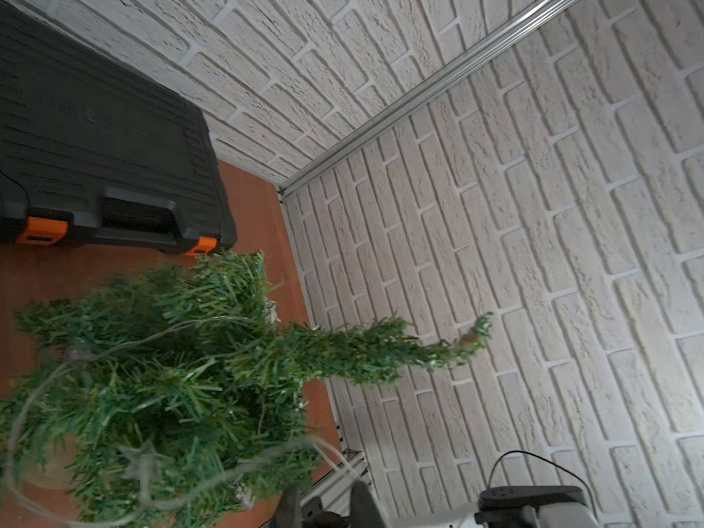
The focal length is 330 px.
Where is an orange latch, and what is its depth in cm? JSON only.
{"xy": [43, 232], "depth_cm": 37.8}
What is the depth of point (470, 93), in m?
0.721
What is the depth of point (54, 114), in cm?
40.6
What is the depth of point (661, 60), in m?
0.558
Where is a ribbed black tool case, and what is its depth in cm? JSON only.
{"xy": [75, 152], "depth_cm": 41.3}
